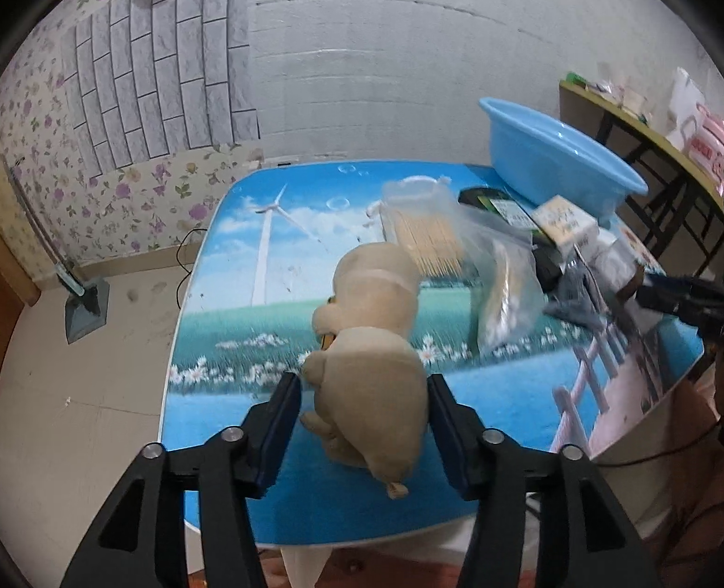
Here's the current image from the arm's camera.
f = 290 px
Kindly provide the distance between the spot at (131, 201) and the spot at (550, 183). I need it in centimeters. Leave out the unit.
110

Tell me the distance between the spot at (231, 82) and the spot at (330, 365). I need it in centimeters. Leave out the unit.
77

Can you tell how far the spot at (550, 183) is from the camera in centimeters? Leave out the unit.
24

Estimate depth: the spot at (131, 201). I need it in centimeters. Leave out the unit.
70

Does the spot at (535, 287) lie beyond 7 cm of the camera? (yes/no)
yes

